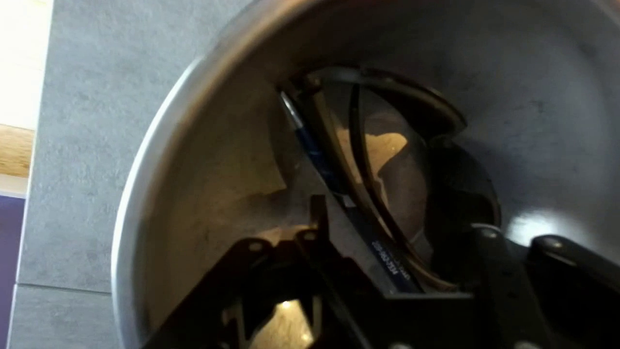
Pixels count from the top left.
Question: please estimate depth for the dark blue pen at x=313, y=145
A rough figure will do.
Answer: Approx. 15 cm.

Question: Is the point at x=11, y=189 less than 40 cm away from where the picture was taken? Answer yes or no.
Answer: No.

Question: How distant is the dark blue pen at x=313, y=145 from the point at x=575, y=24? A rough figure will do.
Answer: Approx. 11 cm.

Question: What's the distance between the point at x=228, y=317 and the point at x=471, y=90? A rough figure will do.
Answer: Approx. 14 cm.

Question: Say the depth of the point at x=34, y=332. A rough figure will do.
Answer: Approx. 17 cm.

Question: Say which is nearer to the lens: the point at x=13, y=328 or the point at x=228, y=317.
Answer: The point at x=228, y=317.

